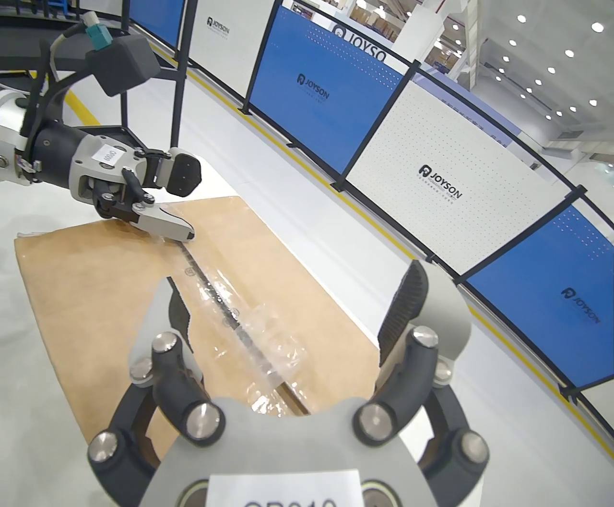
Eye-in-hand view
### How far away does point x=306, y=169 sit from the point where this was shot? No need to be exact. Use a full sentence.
The range from the camera to point x=306, y=169 is 233 centimeters.

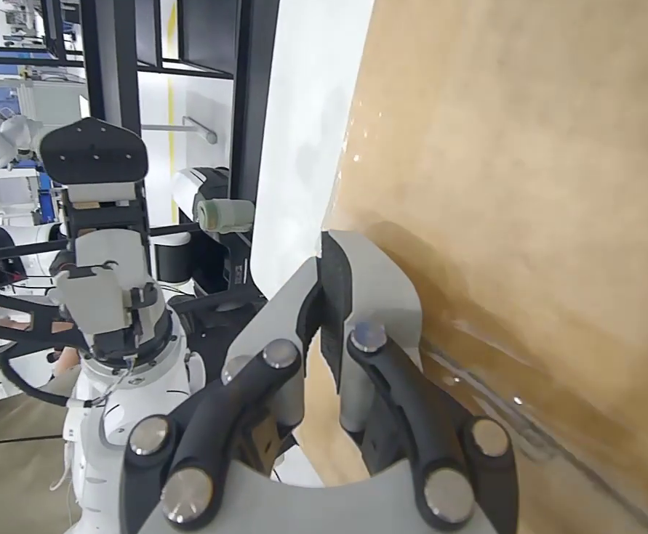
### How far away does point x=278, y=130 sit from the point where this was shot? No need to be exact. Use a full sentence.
The range from the camera to point x=278, y=130 is 45 centimeters.

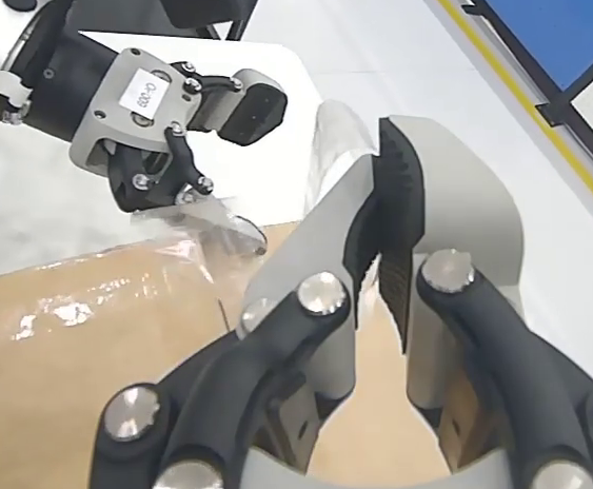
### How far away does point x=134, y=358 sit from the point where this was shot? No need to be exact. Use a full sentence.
The range from the camera to point x=134, y=358 is 28 centimeters.

